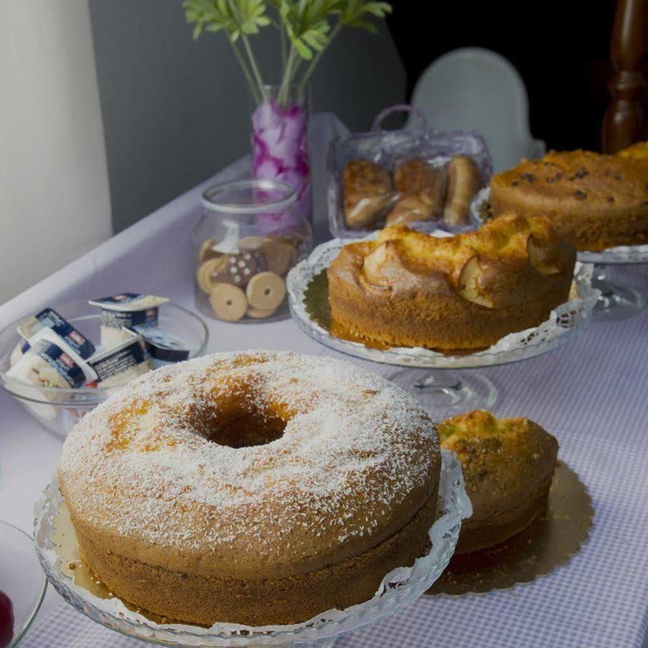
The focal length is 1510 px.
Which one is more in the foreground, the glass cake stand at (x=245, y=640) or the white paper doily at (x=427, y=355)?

The glass cake stand

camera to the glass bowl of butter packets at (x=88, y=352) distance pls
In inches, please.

55.4 inches

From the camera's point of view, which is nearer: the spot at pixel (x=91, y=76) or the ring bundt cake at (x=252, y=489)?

The ring bundt cake at (x=252, y=489)

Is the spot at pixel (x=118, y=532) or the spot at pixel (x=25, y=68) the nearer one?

The spot at pixel (x=118, y=532)

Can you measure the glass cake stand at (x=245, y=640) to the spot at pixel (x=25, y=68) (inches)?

33.5 inches

